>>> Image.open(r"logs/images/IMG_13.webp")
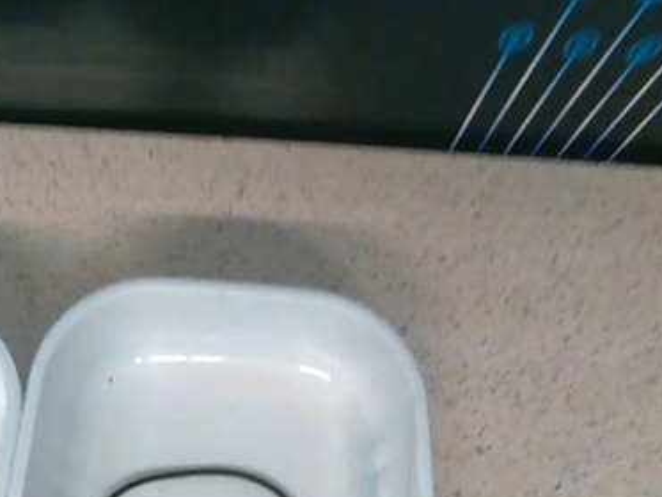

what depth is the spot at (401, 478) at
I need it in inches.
11.7 inches
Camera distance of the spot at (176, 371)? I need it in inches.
13.2 inches
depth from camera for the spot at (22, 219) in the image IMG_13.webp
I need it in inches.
14.3 inches
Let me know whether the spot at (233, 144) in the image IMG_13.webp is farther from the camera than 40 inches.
no
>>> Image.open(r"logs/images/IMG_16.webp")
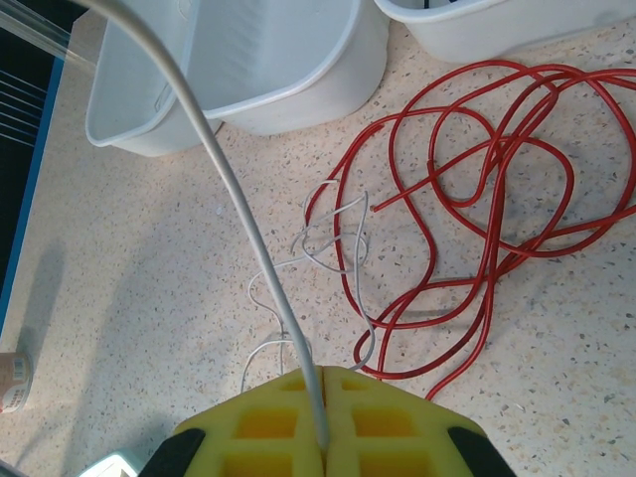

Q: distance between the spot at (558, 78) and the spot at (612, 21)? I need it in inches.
1.3 inches
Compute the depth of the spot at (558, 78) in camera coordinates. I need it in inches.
8.2 inches
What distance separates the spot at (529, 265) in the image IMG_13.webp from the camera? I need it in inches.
16.4 inches
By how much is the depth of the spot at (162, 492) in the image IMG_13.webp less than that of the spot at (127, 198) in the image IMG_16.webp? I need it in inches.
5.5 inches
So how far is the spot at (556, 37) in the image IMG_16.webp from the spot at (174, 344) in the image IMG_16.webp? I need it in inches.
14.1 inches
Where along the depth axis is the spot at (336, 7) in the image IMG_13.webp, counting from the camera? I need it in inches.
13.8 inches
